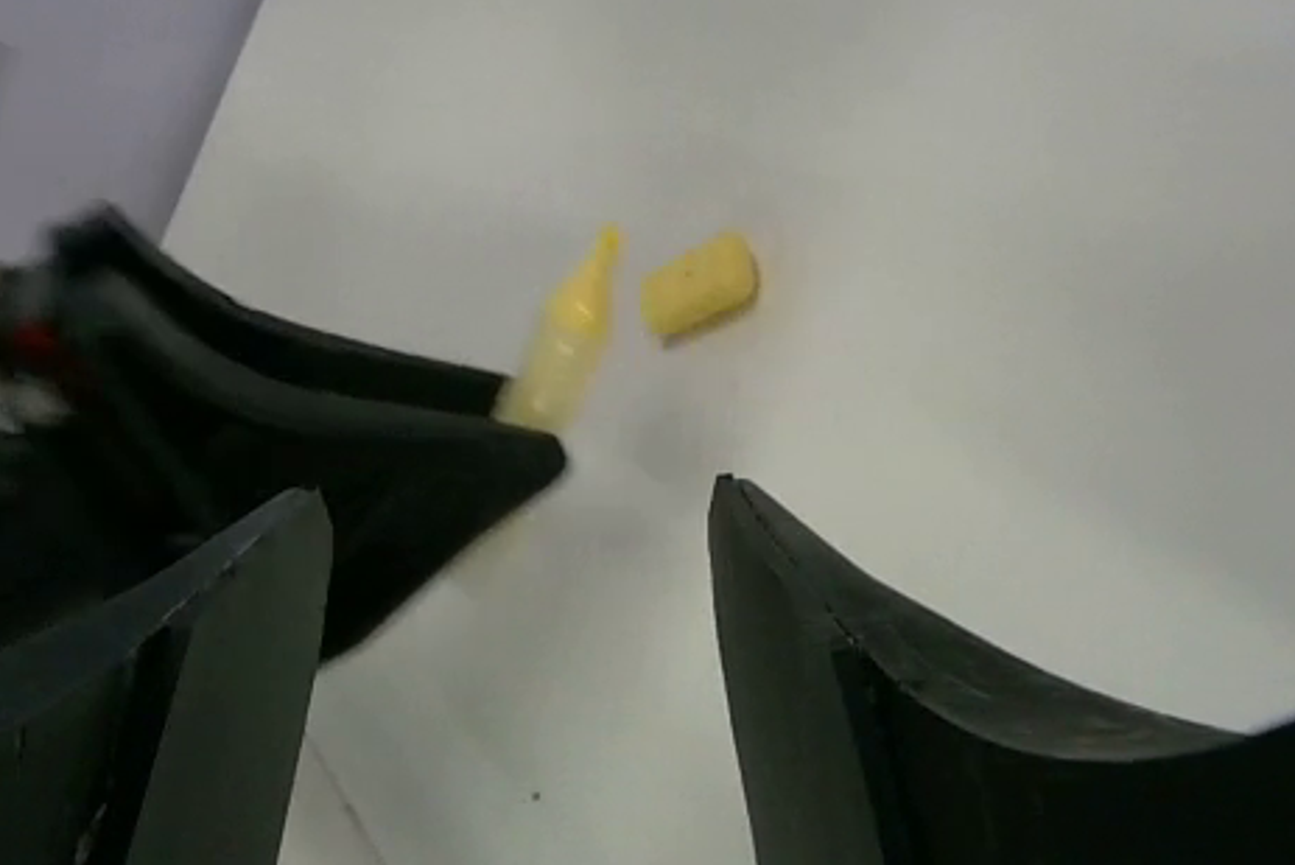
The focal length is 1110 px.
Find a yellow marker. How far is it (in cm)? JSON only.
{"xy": [709, 284], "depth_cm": 35.6}
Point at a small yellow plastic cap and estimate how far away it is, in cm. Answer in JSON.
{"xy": [580, 306], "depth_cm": 28.6}
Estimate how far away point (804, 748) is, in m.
0.096
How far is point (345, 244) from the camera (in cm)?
57.2
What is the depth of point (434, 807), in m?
0.403
